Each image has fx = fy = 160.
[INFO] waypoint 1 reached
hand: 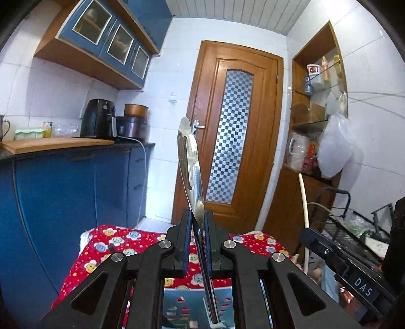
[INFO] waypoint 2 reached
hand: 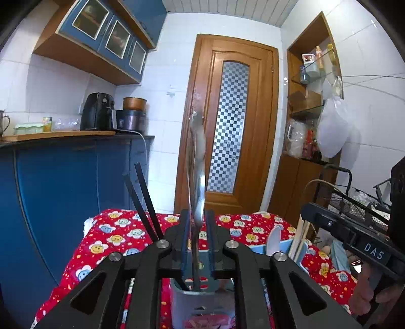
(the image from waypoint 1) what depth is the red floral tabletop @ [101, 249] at ~0.29m
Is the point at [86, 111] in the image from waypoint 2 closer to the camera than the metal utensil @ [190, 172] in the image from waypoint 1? nope
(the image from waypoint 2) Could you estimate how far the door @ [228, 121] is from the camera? ~1.34m
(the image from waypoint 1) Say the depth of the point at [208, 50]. ~1.20m
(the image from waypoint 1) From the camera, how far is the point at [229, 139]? ~1.36m
